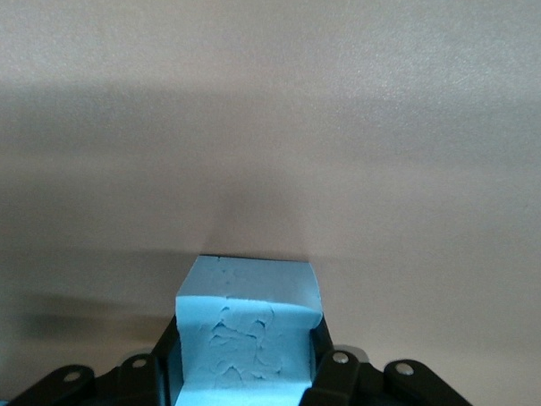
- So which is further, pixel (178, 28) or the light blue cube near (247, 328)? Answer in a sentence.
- Pixel (178, 28), it's more distant.
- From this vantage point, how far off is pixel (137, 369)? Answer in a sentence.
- It's about 11.0 cm away.
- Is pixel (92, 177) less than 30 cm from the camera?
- Yes.
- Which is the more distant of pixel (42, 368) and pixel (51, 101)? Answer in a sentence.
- Pixel (42, 368) lies farther out.
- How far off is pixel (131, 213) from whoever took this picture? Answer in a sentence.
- Its depth is about 18.0 cm.
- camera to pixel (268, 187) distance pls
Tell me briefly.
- 17.6 cm or so.
